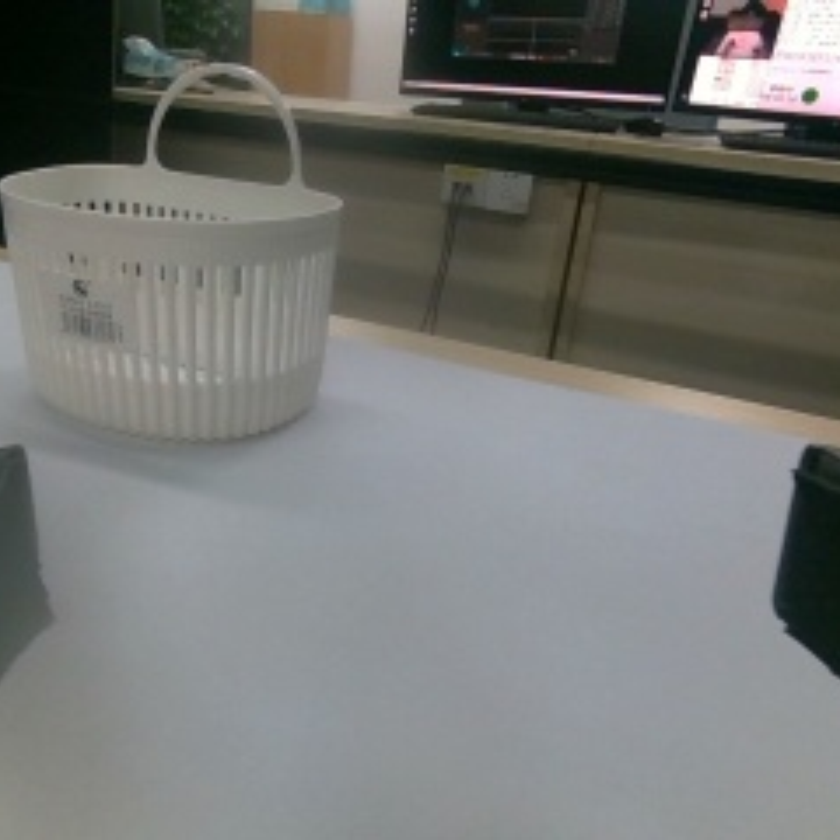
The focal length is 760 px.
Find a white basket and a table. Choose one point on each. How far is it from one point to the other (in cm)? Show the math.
White basket: at (169, 299), depth ≈ 30.7 cm
Table: at (474, 579), depth ≈ 26.5 cm
Gap in the image plane ≈ 15.5 cm
Depth gap = 30.7 - 26.5 = 4.2 cm
Straight-line distance = √(gap in the image plane² + depth gap²) = √(15.5² + 4.2²) = 16.1 cm
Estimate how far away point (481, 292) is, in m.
1.554
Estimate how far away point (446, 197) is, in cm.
148.9
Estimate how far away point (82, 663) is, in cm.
21.8
